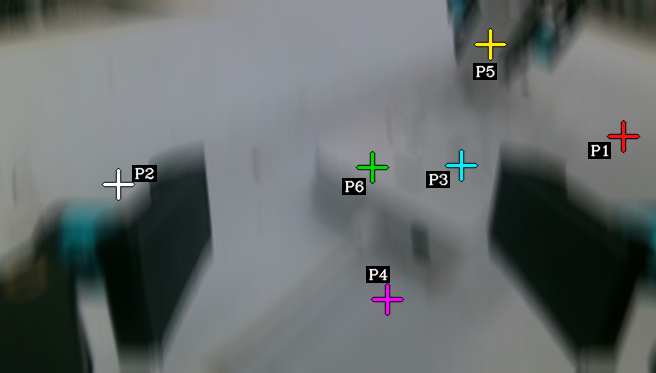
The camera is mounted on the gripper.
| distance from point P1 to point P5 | 15.5 cm |
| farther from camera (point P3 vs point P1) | point P1 |
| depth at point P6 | 20.3 cm |
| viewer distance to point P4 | 18.2 cm |
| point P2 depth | 21.5 cm |
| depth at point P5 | 24.6 cm |
